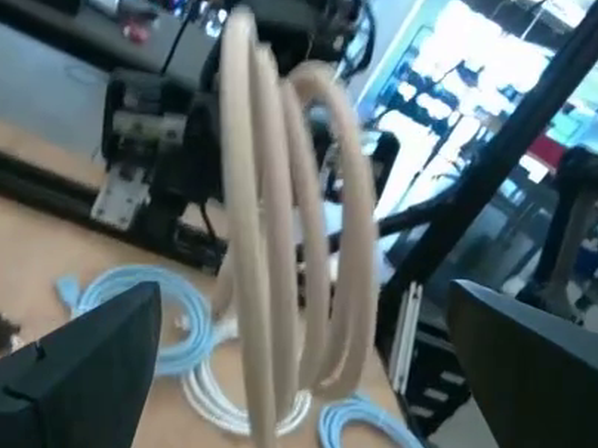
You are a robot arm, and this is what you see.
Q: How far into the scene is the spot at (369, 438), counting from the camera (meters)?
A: 0.555 meters
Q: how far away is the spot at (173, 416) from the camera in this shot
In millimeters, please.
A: 437 millimeters
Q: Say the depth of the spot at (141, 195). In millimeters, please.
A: 650 millimeters
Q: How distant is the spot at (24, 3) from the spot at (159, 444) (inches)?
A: 31.2 inches
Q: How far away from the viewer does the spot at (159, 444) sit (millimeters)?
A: 406 millimeters
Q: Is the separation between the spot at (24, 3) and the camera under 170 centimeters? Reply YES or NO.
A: YES
